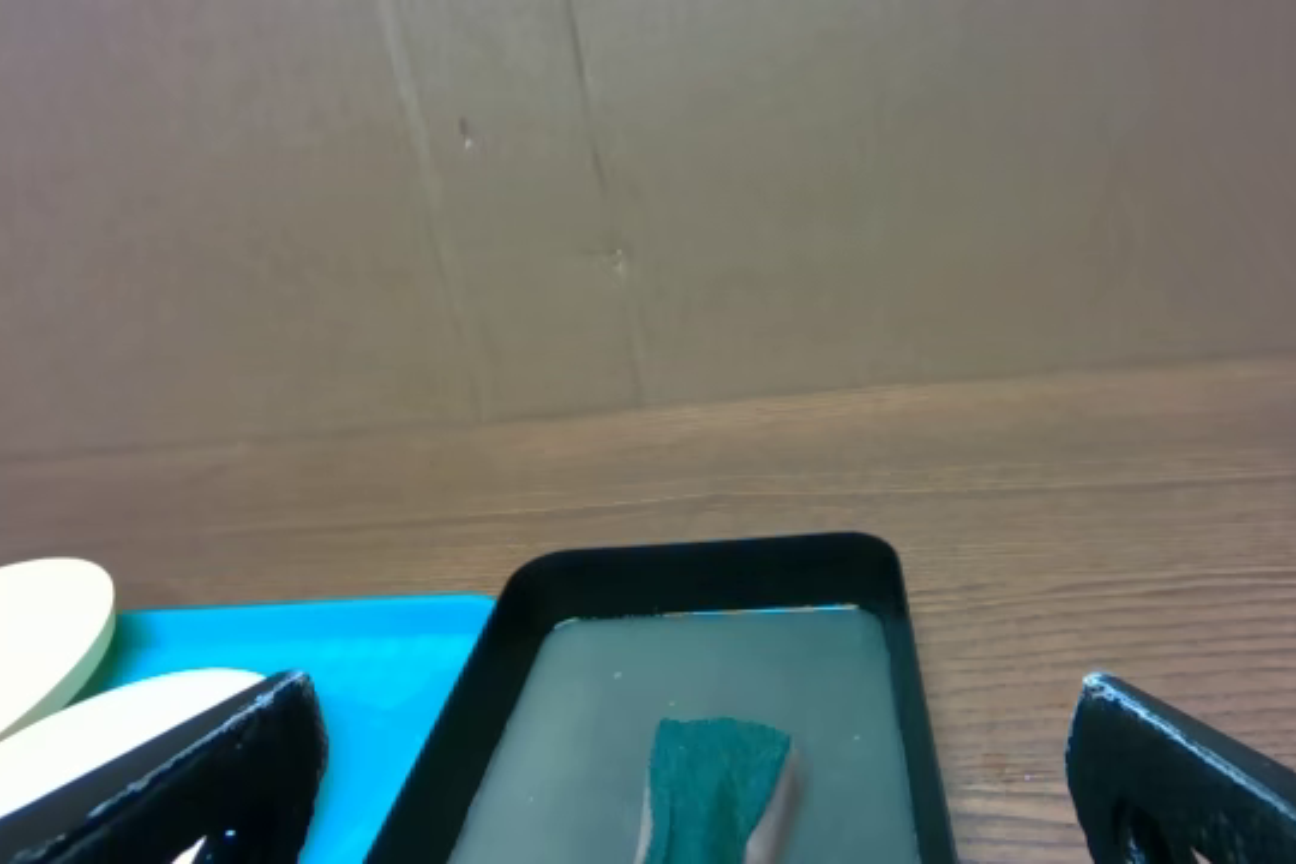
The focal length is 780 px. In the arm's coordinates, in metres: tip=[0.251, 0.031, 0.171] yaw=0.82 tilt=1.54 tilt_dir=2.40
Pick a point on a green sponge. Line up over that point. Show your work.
Green sponge: pixel (723, 759)
Spot straight below the gripper: below the image
Error right in the image ≈ -0.013 m
Error up in the image ≈ 0.127 m
Image right, in the arm's axes = (cos(yaw), sin(yaw)) = (cos(0.82), sin(0.82)) = (0.682, 0.731)
Image up, in the arm's axes = (-sin(yaw), cos(yaw)) = (-0.731, 0.682)
Move = error right * image right + error up * image up = -0.013 * (0.682, 0.731) + 0.127 * (-0.731, 0.682) = (-0.102, 0.077) m
New position = tip + move = (0.251, 0.031) + (-0.102, 0.077) = (0.149, 0.108) m
Length of the move = sqrt((-0.102)^2 + 0.077^2) = 0.128 m
Lined up already (within 0.02 m)? 0.128 >= 0.02, so no
